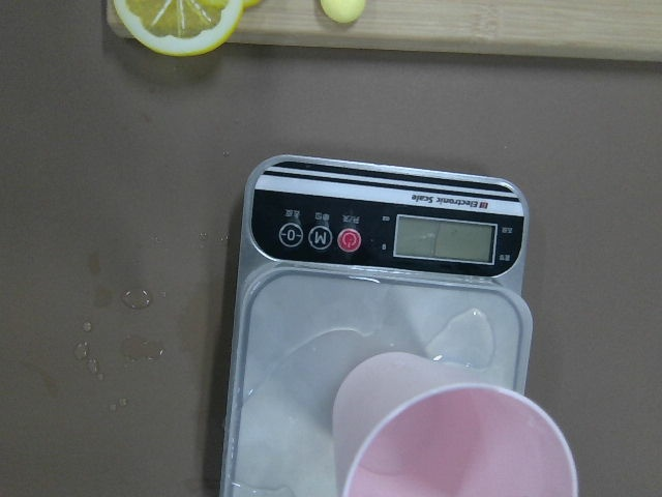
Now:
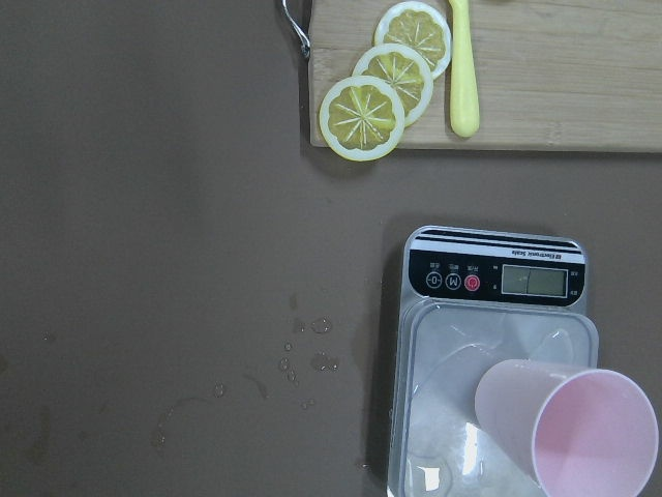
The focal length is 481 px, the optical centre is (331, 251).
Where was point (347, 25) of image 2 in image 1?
out of view
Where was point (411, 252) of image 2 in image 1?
[256, 193]
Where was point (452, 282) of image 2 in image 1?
[319, 238]
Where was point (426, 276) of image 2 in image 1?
[280, 230]
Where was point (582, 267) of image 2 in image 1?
[520, 221]
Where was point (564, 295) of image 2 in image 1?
[489, 261]
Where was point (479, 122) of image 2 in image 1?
[366, 1]
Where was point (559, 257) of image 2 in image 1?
[484, 206]
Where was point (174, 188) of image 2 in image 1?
out of view
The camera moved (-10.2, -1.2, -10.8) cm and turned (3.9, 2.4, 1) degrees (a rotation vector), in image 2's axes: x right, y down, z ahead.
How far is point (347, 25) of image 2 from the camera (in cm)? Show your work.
Same point in image 1: out of view, so can't triangulate
Estimated depth ≈ 33.5 cm
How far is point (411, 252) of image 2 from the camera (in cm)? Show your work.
Same point in image 1: (256, 193)
Lens distortion: small
Without the rotation = (256, 193) rotated by (-3.9, -2.4, -1) degrees = (235, 227)
Shift in x = 235 − 411 = -176 px
Pixels from centre = 235 − 331 = -96 px
Depth = (focal length × move right − pixels from centre × move ahead) / shift = (481 × (-10.2) − (-96) × (-10.8)) / (-176) = (-4906.2 − 1036.8) / (-176) = -5943 / (-176) = 33.8 cm
